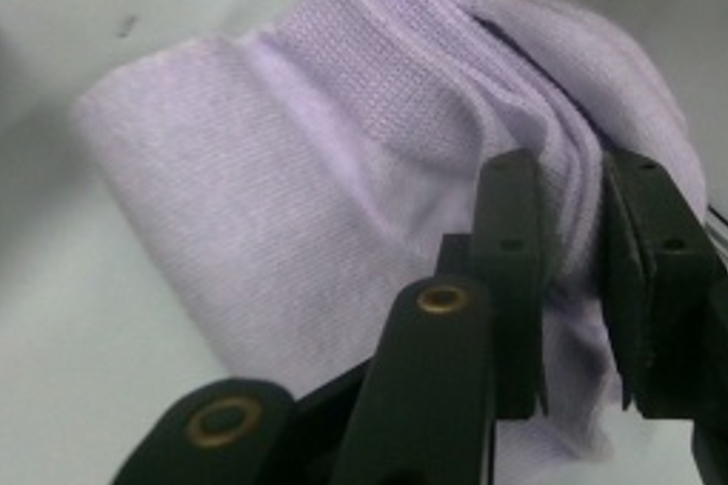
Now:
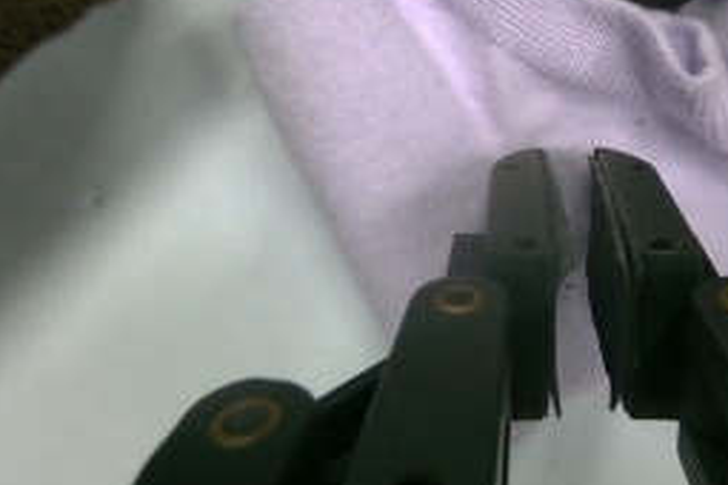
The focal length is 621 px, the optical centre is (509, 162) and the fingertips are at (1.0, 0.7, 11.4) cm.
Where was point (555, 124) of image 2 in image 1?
[438, 206]
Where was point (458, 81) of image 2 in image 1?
[340, 165]
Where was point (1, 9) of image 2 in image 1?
out of view
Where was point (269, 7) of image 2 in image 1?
[124, 94]
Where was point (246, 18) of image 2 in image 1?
[94, 109]
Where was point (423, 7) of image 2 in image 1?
[298, 84]
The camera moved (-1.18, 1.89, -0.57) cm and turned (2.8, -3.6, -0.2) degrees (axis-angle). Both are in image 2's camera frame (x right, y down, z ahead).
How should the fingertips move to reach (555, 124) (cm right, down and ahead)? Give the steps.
In image 1: (438, 206)
Lens distortion: small
Corrected for the turn = (438, 206) rotated by (-2.8, 3.6, 0.2) degrees = (477, 236)
Shift in y = 236 - 124 = 112 px
Pixels from centre = 236 - 162 = 74 px
Depth = (focal length * move down - pixels from centre * move ahead) / shift = (621 * 1.89 - 74 * (-0.57)) / 112 = (1173.69 - (-42.18)) / 112 = 1215.87 / 112 = 10.9 cm
Right of the camera = (x - centre x) * depth / focal length = (555 - 509) * 10.9 / 621 = 0.8 cm
Down from the camera = (y - centre y) * depth / focal length = (124 - 162) * 10.9 / 621 = -0.7 cm
From the fingertips = (right, down, depth) - fingertips = (0.8, -0.7, 10.9) - (1.0, 0.7, 11.4) = (-0.2, -1.4, -0.5) cm
If I closed now, would that point be between the fingertips? maybe
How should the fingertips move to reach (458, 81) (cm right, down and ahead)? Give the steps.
In image 1: (340, 165)
Lens distortion: small
Corrected for the turn = (340, 165) rotated by (-2.8, 3.6, 0.2) degrees = (381, 195)
Shift in y = 195 - 81 = 114 px
Pixels from centre = 195 - 162 = 33 px
Depth = (focal length * move down - pixels from centre * move ahead) / shift = (621 * 1.89 - 33 * (-0.57)) / 114 = (1173.69 - (-18.81)) / 114 = 1192.5 / 114 = 10.5 cm
Right of the camera = (x - centre x) * depth / focal length = (458 - 509) * 10.5 / 621 = -0.9 cm
Down from the camera = (y - centre y) * depth / focal length = (81 - 162) * 10.5 / 621 = -1.4 cm
From the fingertips = (right, down, depth) - fingertips = (-0.9, -1.4, 10.5) - (1.0, 0.7, 11.4) = (-1.9, -2.1, -0.9) cm
If I closed now, would that point be between the fingertips? no
